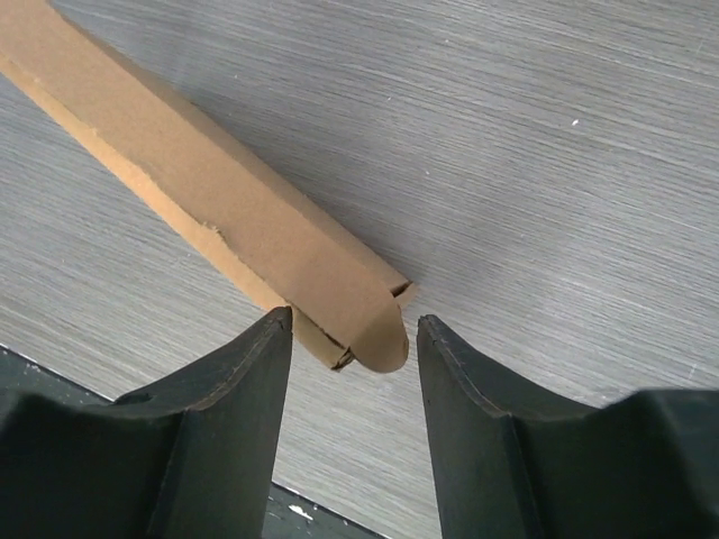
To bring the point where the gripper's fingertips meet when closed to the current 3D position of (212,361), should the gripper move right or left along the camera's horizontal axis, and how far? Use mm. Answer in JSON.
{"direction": "left", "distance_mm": 31}

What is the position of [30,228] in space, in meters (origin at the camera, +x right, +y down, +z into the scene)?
(-0.250, -0.031, 0.330)

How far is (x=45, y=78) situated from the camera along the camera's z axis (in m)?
0.166

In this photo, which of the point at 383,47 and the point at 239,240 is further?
the point at 383,47

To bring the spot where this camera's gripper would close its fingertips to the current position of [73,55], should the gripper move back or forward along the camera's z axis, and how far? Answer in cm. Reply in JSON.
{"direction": "forward", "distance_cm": 2.0}

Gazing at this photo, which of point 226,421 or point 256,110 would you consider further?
point 256,110

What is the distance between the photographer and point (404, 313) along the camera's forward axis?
0.925ft

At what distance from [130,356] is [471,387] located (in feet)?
0.998

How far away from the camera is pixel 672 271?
0.253m

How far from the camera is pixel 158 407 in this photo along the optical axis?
6.9 centimetres

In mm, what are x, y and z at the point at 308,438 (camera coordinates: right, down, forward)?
(-36, 114, 296)

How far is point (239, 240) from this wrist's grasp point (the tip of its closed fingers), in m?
0.048

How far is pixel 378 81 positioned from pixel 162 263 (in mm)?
193

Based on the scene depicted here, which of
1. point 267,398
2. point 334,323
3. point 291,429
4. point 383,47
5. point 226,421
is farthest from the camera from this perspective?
point 291,429

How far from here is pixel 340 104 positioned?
11.19 inches

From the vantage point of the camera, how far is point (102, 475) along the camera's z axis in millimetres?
47

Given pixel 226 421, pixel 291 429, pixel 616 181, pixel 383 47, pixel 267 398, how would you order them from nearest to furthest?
pixel 226 421 → pixel 267 398 → pixel 616 181 → pixel 383 47 → pixel 291 429

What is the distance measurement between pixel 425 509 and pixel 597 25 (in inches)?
12.45

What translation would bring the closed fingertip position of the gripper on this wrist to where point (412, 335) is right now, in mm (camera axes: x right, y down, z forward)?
(36, 24, 133)

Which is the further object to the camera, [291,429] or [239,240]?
[291,429]

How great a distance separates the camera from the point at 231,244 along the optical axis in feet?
0.492

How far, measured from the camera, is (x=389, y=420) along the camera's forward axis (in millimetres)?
286

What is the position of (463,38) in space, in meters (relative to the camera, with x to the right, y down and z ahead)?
(0.063, -0.142, 0.269)

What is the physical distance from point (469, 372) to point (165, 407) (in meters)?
0.058

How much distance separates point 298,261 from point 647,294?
0.217m

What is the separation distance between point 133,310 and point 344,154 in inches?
7.44

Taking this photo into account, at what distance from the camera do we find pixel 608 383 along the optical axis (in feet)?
0.858
